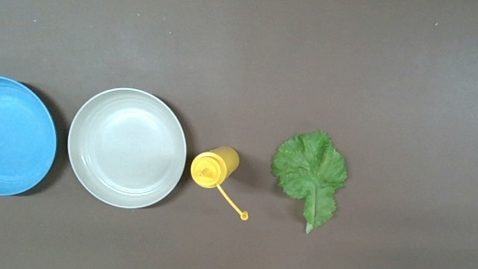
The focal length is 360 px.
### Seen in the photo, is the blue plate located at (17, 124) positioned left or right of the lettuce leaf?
left

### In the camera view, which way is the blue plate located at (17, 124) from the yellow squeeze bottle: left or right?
left

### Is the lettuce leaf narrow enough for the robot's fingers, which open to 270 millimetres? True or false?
True.

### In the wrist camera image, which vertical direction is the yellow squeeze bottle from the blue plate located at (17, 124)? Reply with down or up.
down

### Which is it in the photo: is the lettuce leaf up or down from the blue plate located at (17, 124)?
down

